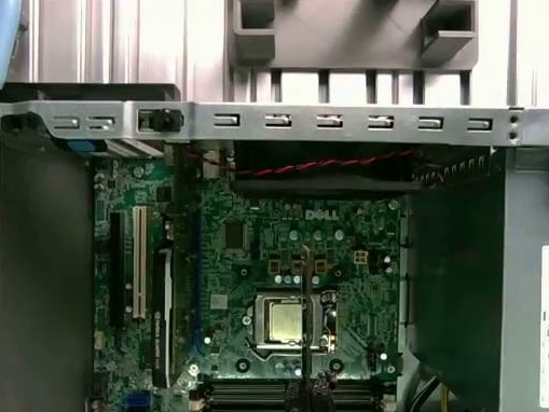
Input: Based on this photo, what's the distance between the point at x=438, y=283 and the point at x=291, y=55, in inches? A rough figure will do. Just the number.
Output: 8
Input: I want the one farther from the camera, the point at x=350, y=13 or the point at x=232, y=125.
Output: point at x=350, y=13
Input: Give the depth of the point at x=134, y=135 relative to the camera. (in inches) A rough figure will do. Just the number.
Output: 7
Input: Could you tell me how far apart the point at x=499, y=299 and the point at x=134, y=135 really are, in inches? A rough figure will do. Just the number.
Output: 7
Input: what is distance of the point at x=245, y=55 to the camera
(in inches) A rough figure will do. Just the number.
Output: 14
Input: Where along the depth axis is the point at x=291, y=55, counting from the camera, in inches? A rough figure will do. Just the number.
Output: 14
